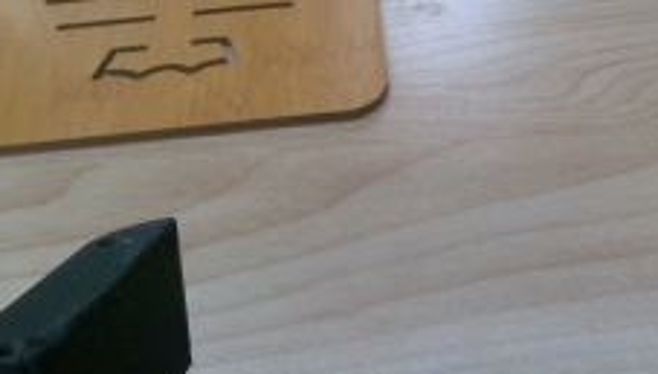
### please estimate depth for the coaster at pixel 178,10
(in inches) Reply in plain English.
Along the camera's viewing axis, the coaster at pixel 178,10 is 9.0 inches out.

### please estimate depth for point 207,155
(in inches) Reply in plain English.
Along the camera's viewing axis, point 207,155 is 7.5 inches out.

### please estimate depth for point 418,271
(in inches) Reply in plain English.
Along the camera's viewing axis, point 418,271 is 6.2 inches out.

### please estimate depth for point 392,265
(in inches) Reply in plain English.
Along the camera's viewing axis, point 392,265 is 6.3 inches out.

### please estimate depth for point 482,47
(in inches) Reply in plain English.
Along the camera's viewing axis, point 482,47 is 8.0 inches out.

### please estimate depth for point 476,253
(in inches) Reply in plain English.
Along the camera's viewing axis, point 476,253 is 6.2 inches out.

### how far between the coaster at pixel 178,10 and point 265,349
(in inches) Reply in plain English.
The distance of the coaster at pixel 178,10 from point 265,349 is about 5.1 inches.

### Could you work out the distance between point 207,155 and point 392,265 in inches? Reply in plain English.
From point 207,155 to point 392,265 it is 2.6 inches.

